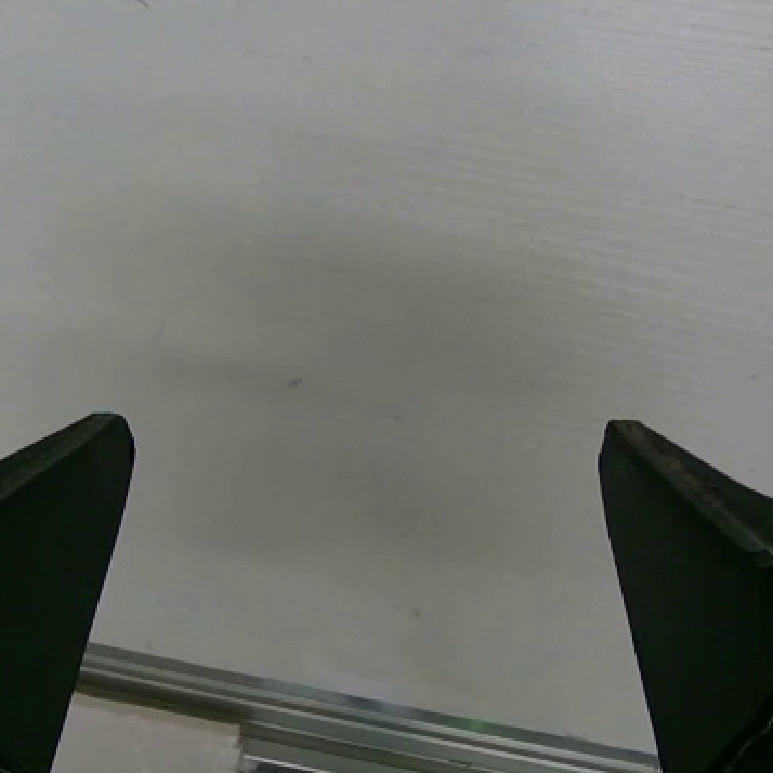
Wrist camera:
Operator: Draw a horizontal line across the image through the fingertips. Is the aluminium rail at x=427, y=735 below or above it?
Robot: below
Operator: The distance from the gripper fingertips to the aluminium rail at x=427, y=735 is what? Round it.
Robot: 25 cm
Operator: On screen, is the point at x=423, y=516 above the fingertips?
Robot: no
